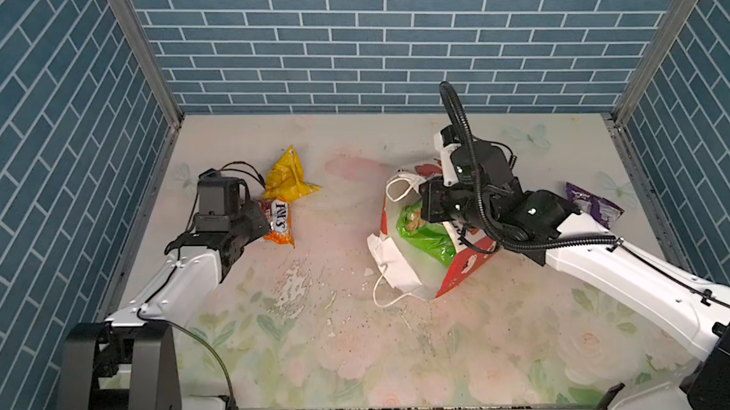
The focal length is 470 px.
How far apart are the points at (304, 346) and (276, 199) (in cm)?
30.4
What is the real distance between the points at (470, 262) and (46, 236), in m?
0.728
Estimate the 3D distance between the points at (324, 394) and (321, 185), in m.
0.449
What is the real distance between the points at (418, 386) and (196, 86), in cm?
90.0
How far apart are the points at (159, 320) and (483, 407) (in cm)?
60.2
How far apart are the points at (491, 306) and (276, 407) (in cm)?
43.2
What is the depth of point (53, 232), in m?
0.820
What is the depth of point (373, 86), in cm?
122.4
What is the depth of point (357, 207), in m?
1.067
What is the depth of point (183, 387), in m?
0.824
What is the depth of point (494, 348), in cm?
86.1
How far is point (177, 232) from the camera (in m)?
1.027
